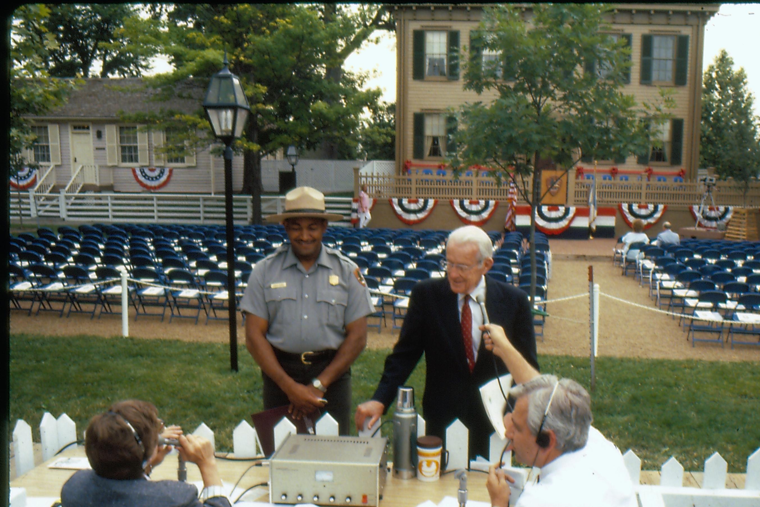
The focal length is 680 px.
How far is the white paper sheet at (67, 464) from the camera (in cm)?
328.1
